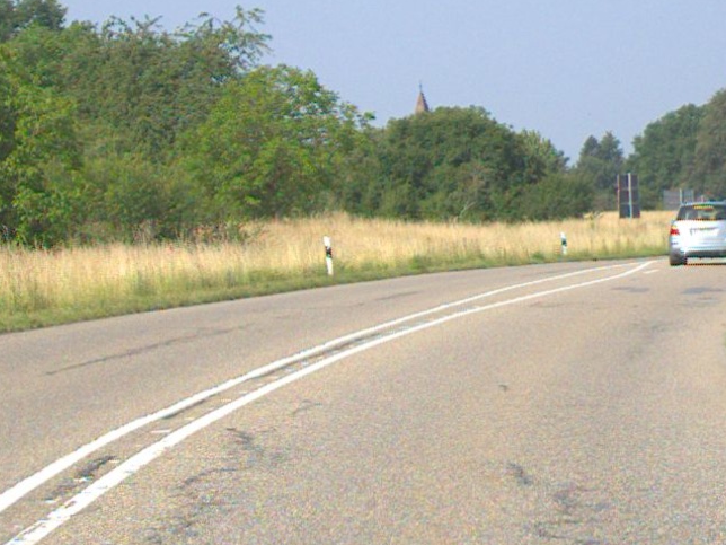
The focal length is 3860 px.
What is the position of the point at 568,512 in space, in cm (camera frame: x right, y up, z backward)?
(97, -113, -1823)

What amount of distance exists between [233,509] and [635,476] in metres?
3.03

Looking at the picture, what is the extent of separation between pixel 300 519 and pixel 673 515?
1.78m

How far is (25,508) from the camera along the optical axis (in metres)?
18.7

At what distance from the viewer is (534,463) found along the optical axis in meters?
21.9

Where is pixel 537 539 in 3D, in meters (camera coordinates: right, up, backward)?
(0.76, -1.16, -16.90)

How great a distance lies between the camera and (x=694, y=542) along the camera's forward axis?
16826 mm

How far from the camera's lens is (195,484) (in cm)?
2031

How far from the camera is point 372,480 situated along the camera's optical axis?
20.5 metres

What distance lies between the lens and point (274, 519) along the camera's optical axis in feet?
59.9

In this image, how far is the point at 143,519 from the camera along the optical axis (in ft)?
59.3

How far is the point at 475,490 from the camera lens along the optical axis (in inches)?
769

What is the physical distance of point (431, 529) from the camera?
17.3 meters

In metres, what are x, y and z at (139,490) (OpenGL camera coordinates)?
(-1.14, -1.10, -19.62)
